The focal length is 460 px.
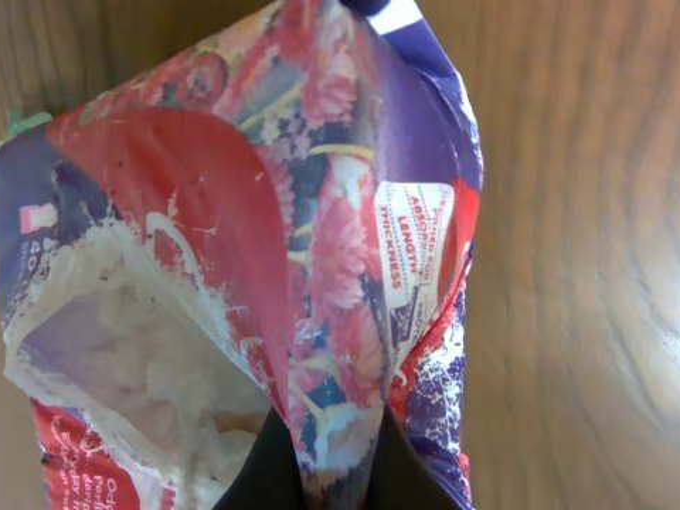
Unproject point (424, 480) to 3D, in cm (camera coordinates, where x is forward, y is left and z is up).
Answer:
(5.9, -1.1, -2.9)

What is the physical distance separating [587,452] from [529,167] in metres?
0.11

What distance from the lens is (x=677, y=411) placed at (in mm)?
157

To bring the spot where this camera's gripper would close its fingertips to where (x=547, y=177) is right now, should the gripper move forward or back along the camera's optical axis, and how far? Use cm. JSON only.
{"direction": "forward", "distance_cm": 5.6}

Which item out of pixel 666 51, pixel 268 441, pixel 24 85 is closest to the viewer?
pixel 268 441

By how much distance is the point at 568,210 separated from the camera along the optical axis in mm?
151

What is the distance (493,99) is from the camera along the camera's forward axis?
0.15m

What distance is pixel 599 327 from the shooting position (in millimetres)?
159

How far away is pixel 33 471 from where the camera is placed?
28.6cm

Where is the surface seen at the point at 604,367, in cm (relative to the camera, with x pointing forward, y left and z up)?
(16.2, -9.1, -3.9)

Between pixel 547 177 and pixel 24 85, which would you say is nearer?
pixel 547 177

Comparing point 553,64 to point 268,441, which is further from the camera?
point 553,64

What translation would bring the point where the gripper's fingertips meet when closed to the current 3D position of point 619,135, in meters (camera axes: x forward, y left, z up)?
(0.046, -0.089, 0.071)

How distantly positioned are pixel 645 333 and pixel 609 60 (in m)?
0.09

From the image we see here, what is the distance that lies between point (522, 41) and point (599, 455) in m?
0.15

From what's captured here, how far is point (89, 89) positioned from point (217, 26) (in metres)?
0.07

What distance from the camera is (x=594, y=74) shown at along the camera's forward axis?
13.9cm

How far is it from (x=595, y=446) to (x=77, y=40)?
0.27m

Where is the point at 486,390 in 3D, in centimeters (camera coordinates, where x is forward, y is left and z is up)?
(17.6, -5.5, -5.1)

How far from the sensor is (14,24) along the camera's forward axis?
0.668 ft

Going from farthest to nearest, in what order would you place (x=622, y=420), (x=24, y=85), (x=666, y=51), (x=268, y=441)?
(x=24, y=85) > (x=622, y=420) > (x=666, y=51) > (x=268, y=441)

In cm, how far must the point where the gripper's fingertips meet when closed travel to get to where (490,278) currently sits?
9.4

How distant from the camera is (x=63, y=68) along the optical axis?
7.91 inches

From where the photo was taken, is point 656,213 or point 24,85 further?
point 24,85

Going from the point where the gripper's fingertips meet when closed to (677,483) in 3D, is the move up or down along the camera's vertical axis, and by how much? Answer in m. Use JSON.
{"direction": "down", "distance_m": 0.045}

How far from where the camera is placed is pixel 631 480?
169 millimetres
